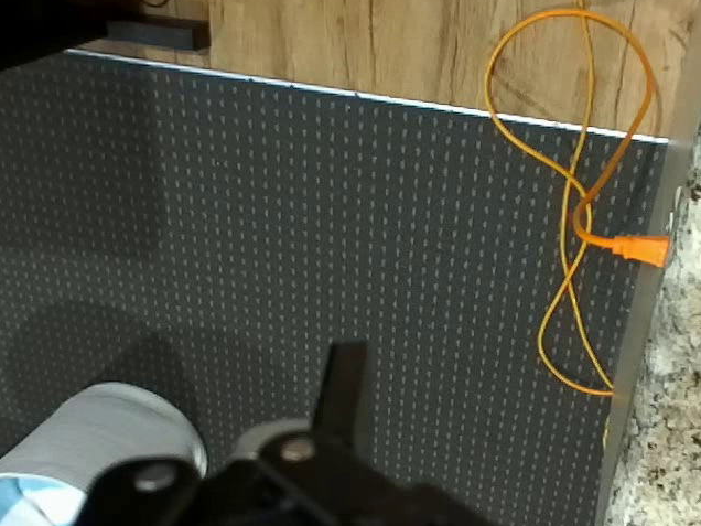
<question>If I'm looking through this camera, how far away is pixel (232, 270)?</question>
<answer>63.2 in or so.</answer>
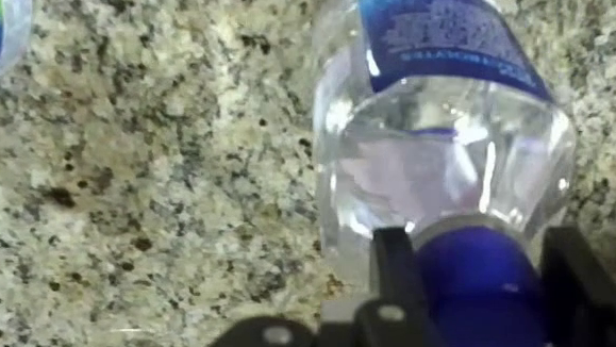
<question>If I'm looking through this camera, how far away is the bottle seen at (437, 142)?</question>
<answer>7.3 in or so.</answer>
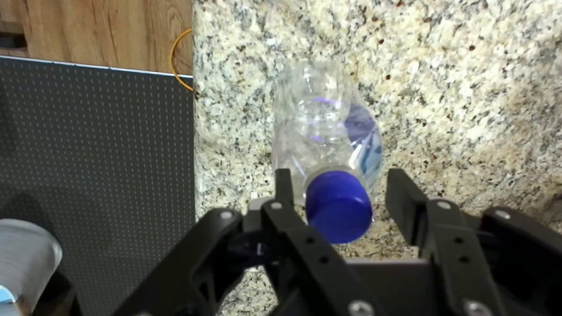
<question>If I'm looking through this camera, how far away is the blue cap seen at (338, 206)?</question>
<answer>5.5 in or so.</answer>
